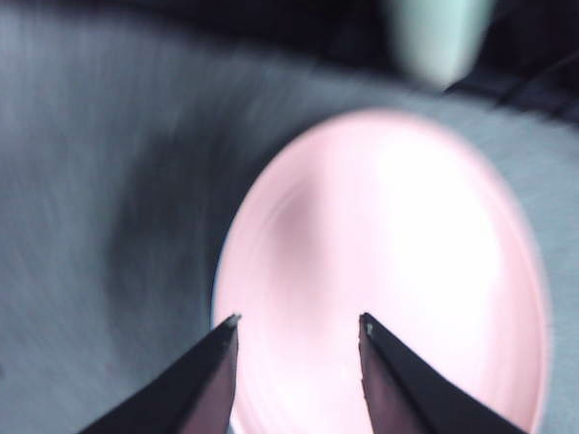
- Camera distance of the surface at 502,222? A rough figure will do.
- About 27 cm.
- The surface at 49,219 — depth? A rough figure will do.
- About 19 cm.
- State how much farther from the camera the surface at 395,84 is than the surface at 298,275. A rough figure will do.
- About 6 cm.
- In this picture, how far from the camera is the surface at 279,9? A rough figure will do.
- About 22 cm.
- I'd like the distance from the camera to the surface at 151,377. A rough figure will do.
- About 19 cm.
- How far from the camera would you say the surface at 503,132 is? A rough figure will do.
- About 31 cm.
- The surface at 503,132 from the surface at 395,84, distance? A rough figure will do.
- About 9 cm.
